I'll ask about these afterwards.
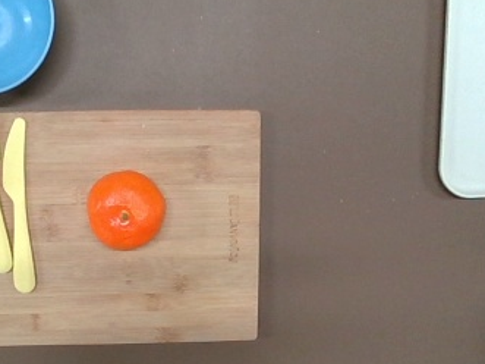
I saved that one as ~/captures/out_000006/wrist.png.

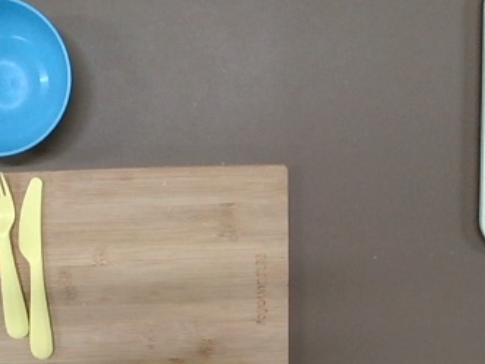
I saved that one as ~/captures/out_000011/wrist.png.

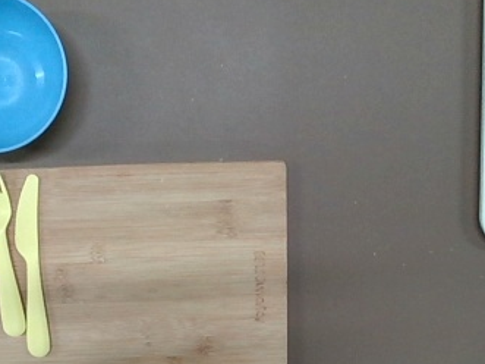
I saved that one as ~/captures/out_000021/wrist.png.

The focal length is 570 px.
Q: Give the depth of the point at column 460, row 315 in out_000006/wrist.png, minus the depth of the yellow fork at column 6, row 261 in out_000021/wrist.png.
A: 134 mm
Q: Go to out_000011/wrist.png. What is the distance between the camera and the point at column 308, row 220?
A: 562 mm
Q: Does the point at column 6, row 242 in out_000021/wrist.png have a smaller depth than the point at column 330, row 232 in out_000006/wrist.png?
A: Yep
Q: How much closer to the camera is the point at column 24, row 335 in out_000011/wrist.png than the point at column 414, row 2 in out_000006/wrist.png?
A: 87 mm
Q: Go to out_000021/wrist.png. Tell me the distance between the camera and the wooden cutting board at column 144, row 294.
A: 529 mm
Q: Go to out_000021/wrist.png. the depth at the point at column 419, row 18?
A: 563 mm
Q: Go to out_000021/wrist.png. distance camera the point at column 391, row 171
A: 566 mm
